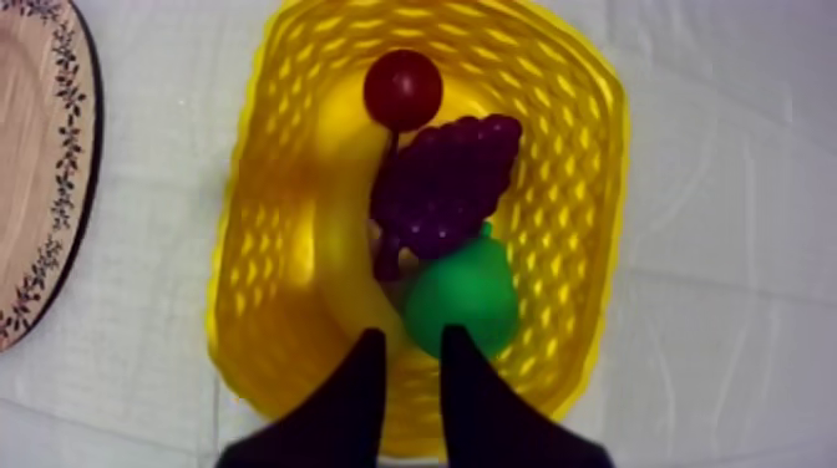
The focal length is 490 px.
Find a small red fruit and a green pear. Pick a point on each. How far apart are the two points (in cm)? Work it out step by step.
Small red fruit: pixel (402, 84), depth: about 26.2 cm
Green pear: pixel (463, 295), depth: about 25.6 cm
Gap across the image: about 12.1 cm
Depth gap = 26.2 - 25.6 = 0.6 cm
Straight-line distance = sqrt(gap across the image^2 + depth gap^2) = sqrt(12.1^2 + 0.6^2) = 12.1 cm
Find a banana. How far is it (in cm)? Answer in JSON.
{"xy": [340, 212], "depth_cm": 27.1}
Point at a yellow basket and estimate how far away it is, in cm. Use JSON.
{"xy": [587, 162], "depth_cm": 25.2}
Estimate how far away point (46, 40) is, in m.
0.237
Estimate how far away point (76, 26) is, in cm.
23.9
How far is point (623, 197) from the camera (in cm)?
21.9
